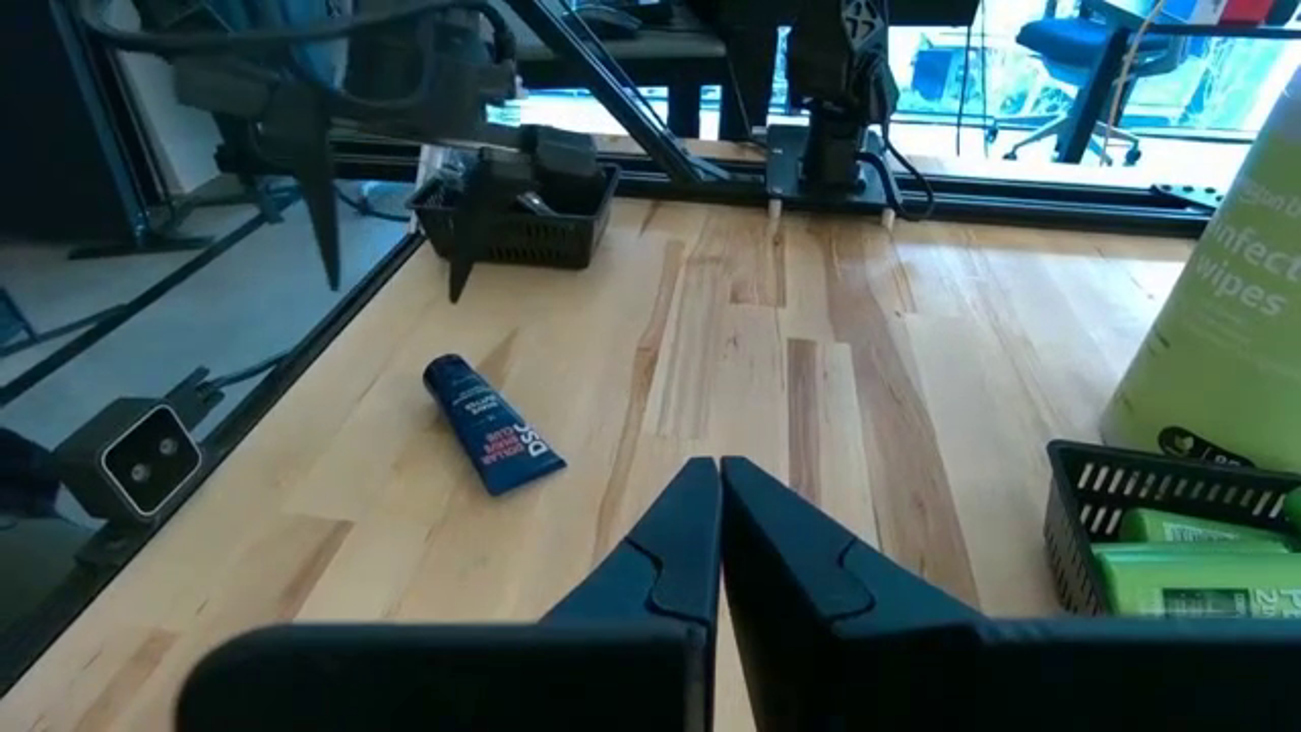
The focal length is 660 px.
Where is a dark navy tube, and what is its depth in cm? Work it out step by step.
Location: (513, 458)
Opposite edges: (463, 447), (507, 405)
Apparent span = √((507 - 463)² + (447 - 405)²) = 61 px
Physical span ≈ 3.4 cm
Depth = focal length · physical span / apparent span = 660 · 3.4 / 61 = 36.8 cm
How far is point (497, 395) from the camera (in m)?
0.387
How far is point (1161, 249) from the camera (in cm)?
59.5
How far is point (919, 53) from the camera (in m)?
3.180
